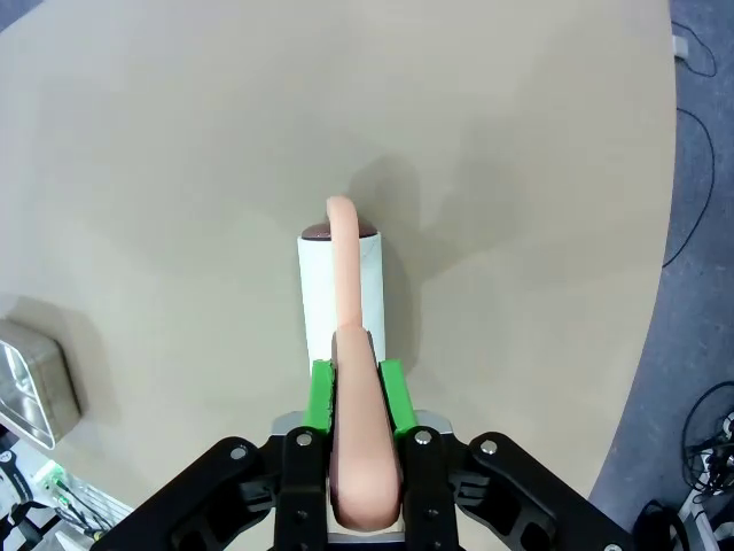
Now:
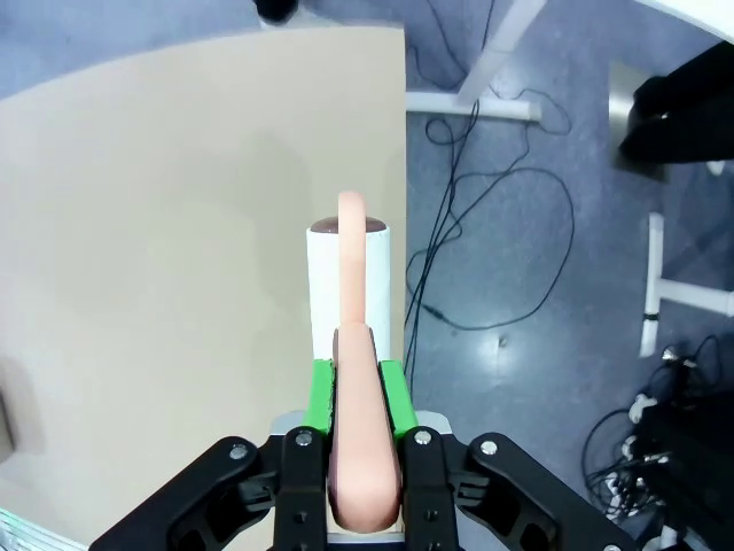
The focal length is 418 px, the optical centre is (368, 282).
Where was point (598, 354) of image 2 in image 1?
[719, 320]
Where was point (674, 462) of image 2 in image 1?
out of view
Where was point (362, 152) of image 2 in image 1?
[628, 57]
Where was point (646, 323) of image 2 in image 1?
out of view
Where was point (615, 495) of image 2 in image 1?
[706, 471]
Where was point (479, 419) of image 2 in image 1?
hidden
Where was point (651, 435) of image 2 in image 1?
out of view
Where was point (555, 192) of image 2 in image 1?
[699, 136]
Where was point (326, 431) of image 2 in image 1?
on the gripper
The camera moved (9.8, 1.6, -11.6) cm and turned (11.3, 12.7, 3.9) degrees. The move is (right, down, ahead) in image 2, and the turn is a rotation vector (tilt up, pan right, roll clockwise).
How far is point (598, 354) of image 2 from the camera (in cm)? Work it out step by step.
In image 1: (719, 320)
Lens distortion: too large to triangulate
Estimated depth ~ 131.1 cm
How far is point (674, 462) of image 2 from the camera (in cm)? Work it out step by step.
In image 1: out of view, so can't triangulate
Estimated depth ~ 102.5 cm
